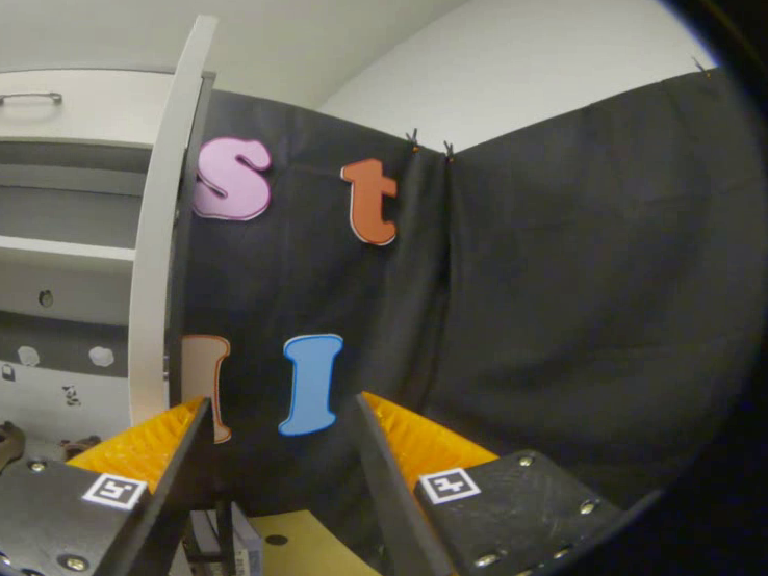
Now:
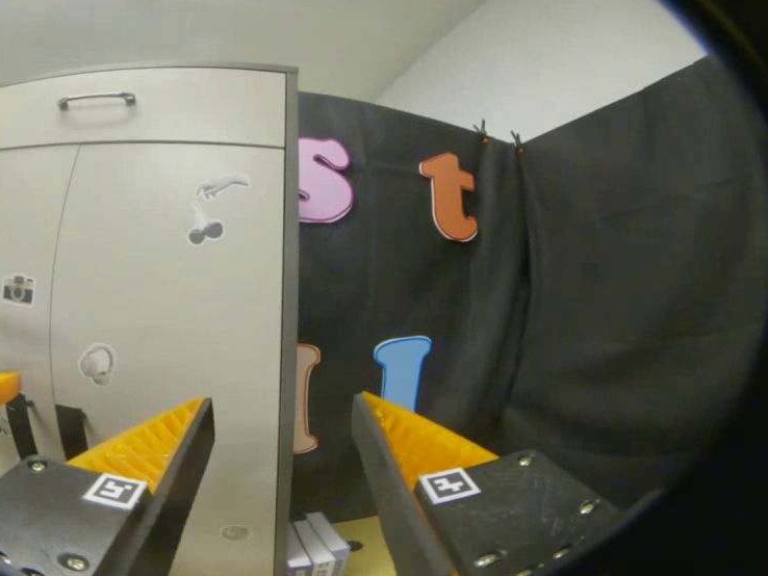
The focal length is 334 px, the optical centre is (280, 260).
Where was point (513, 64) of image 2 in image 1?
[458, 77]
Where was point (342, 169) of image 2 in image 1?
[263, 170]
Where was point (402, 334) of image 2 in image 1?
[313, 331]
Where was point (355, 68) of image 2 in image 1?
[302, 73]
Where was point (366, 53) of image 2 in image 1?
[315, 59]
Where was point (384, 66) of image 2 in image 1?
[331, 72]
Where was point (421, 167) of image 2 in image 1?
[343, 172]
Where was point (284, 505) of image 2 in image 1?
hidden
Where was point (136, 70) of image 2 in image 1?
[70, 70]
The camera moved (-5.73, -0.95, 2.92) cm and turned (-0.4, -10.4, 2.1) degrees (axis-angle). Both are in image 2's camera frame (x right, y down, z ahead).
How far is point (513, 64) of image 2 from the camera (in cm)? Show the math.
In image 1: (458, 77)
Lens distortion: too large to triangulate
Depth ≈ 95.6 cm
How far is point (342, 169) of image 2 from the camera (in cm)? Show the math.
In image 1: (263, 170)
Lens distortion: too large to triangulate
Depth ≈ 74.7 cm
